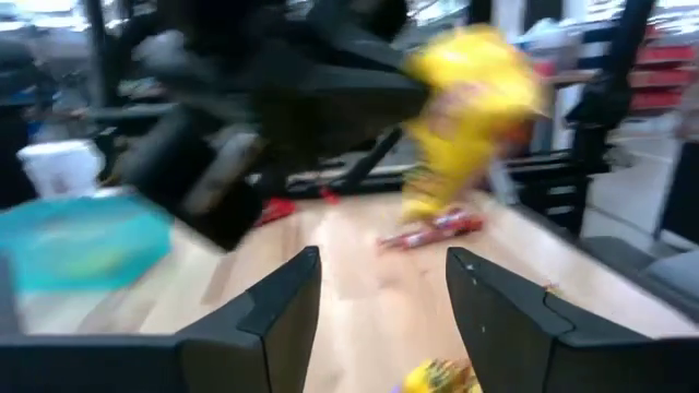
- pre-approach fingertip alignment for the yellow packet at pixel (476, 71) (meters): right by 0.036; up by 0.055
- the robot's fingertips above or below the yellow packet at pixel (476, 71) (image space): below
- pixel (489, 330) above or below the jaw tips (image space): below
